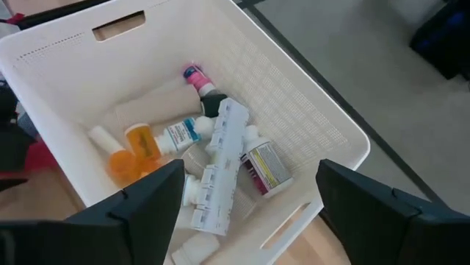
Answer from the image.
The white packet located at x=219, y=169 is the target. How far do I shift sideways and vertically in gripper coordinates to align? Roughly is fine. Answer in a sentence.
The alignment correction needed for the white packet located at x=219, y=169 in the gripper's frame is 34mm to the left and 142mm down.
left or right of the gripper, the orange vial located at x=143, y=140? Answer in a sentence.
In this image, the orange vial located at x=143, y=140 sits on the gripper's left.
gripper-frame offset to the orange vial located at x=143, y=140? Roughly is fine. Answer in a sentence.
The hand-frame displacement from the fingertips to the orange vial located at x=143, y=140 is 177mm to the left, 111mm down and 309mm forward.
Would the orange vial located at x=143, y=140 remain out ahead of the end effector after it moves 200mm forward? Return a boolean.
True
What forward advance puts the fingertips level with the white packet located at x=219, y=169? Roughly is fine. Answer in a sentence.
Depth-wise, along the approach, the white packet located at x=219, y=169 lies in front of the fingers by 256mm.
